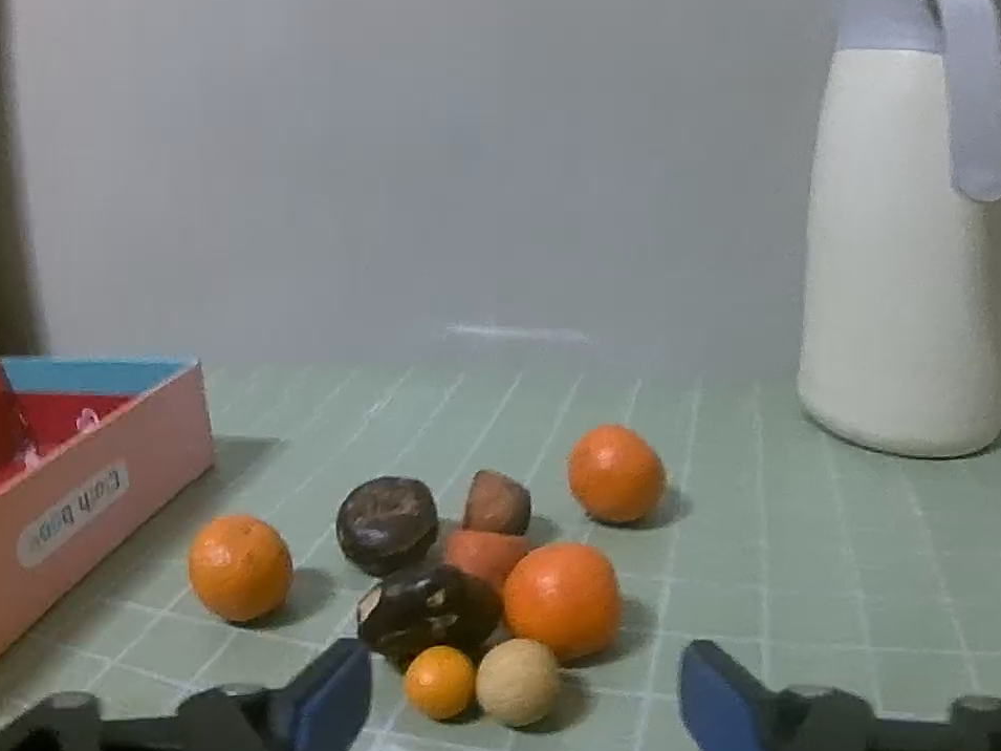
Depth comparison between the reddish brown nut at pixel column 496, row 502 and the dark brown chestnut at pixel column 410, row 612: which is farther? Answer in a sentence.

As for the reddish brown nut at pixel column 496, row 502 and the dark brown chestnut at pixel column 410, row 612, the farther away is the reddish brown nut.

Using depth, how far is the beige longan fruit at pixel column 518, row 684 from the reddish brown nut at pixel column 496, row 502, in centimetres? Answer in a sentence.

The distance separating the beige longan fruit at pixel column 518, row 684 and the reddish brown nut at pixel column 496, row 502 is roughly 10.2 centimetres.

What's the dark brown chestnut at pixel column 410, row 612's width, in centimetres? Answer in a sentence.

Side to side, the width of the dark brown chestnut at pixel column 410, row 612 is about 2.3 centimetres.

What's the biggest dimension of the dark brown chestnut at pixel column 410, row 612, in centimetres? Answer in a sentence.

Based on the photo, the length of the dark brown chestnut at pixel column 410, row 612 is estimated at 4.5 centimetres.

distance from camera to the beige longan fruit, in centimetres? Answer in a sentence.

The beige longan fruit sits 21.1 centimetres from the camera.

